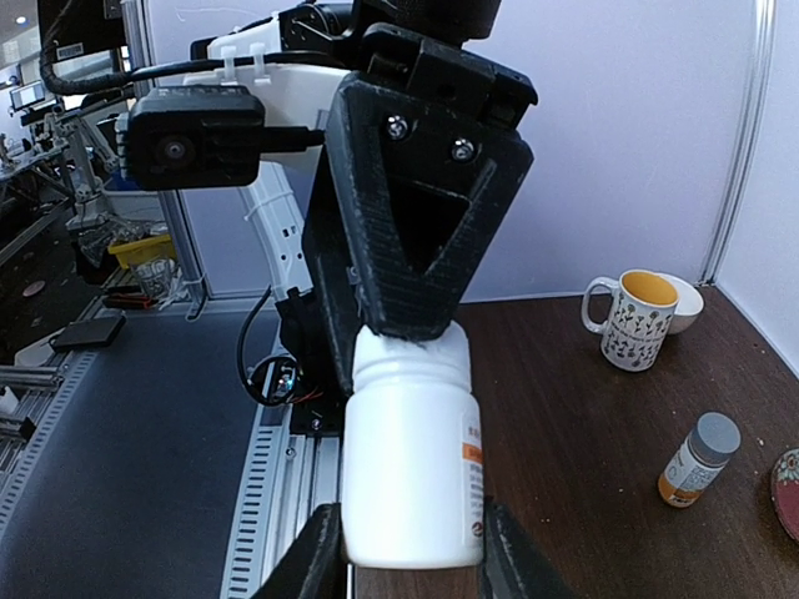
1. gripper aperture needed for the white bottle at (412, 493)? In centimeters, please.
3.0 cm.
